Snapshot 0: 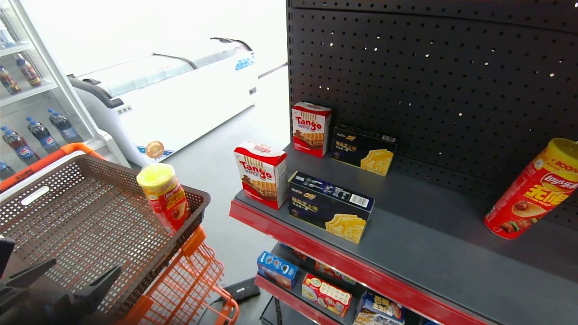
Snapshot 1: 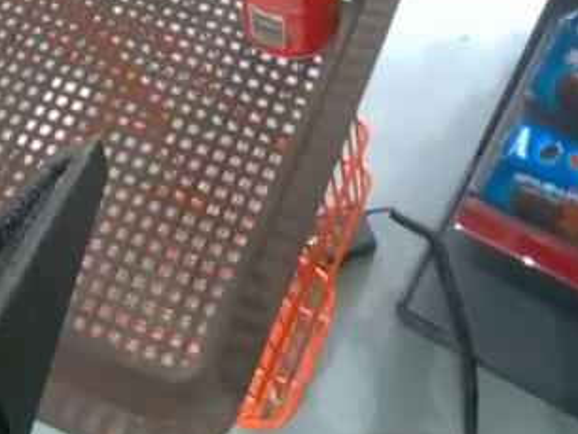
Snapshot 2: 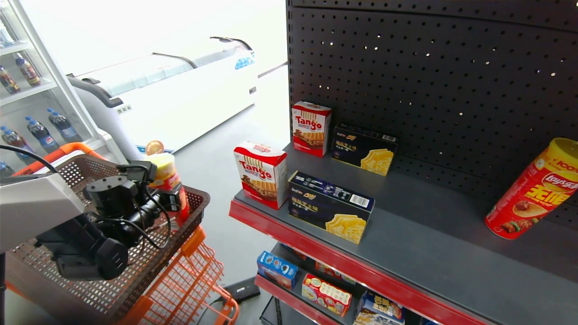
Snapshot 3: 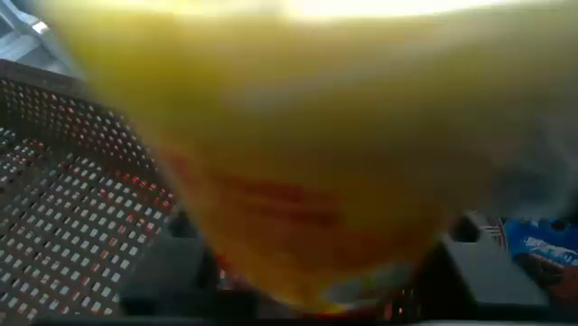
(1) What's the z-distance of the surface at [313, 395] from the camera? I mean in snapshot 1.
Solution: Approx. 105 centimeters.
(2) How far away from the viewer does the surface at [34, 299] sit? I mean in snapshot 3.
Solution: Approx. 22 centimeters.
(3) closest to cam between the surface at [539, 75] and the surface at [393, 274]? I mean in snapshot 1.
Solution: The surface at [539, 75].
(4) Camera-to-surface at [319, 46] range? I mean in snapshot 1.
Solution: Approx. 39 centimeters.
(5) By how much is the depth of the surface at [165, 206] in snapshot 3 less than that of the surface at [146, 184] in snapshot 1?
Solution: 11 centimeters.
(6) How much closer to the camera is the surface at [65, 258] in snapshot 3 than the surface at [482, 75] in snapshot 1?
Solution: 102 centimeters.
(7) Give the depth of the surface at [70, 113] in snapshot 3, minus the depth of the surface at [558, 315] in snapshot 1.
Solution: -75 centimeters.
